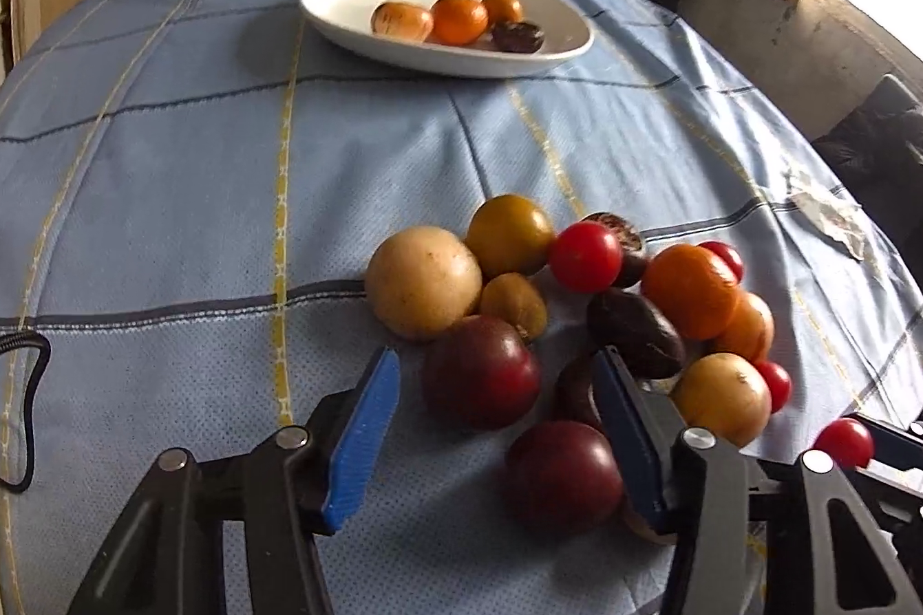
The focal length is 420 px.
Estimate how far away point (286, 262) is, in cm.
17.1
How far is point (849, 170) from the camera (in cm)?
88.9
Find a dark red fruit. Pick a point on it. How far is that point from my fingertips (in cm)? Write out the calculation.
Where the fingertips would meet: pixel (495, 362), depth ≈ 13.1 cm
Dark red fruit: pixel (480, 377), depth ≈ 12.7 cm
Ahead = object depth - fingertip depth = 12.7 - 13.1 = -0.4 cm
Right of the fingertips ≈ -0.4 cm
Down from the fingertips ≈ 0.4 cm
Straight-line distance = sqrt(ahead^2 + right^2 + down^2) = sqrt((-0.4)^2 + (-0.4)^2 + 0.4^2) = 0.7 cm
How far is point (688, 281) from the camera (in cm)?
16.5
